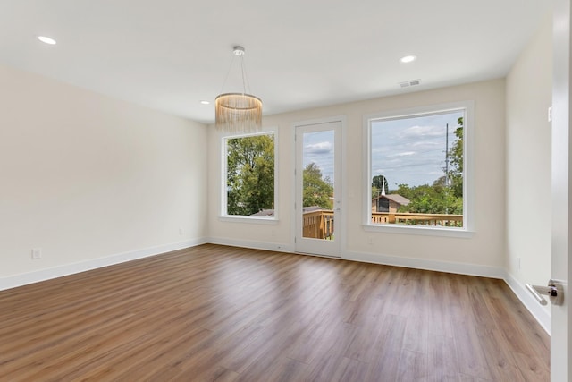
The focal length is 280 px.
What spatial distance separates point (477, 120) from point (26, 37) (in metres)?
5.30

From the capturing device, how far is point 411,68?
3.37 meters

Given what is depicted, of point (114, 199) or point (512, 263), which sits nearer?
point (512, 263)

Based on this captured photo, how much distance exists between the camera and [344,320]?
2.49 metres

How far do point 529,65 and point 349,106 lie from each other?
2.35 meters

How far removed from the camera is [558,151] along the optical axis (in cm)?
73

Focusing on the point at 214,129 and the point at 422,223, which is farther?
the point at 214,129

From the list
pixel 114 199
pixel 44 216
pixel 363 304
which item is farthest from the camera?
pixel 114 199

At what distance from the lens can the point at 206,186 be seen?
6234 millimetres

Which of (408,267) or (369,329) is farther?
(408,267)

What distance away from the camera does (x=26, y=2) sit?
7.21ft

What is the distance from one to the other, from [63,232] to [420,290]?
15.5ft

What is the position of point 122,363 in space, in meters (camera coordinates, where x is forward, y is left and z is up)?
(1.87, 1.10, -1.17)

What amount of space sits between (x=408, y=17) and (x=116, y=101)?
431 centimetres

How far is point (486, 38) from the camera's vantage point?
8.89 ft

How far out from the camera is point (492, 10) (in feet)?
7.48

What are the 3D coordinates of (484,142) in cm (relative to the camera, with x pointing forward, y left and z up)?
(376, -271, 66)

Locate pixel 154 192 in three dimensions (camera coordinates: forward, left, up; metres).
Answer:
(5.06, 2.42, -0.03)

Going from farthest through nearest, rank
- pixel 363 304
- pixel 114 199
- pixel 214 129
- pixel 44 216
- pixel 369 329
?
pixel 214 129, pixel 114 199, pixel 44 216, pixel 363 304, pixel 369 329

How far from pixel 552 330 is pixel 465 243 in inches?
141

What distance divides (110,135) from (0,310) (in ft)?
8.68

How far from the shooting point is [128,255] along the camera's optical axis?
4.62 metres

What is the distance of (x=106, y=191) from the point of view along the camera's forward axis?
4.32 metres
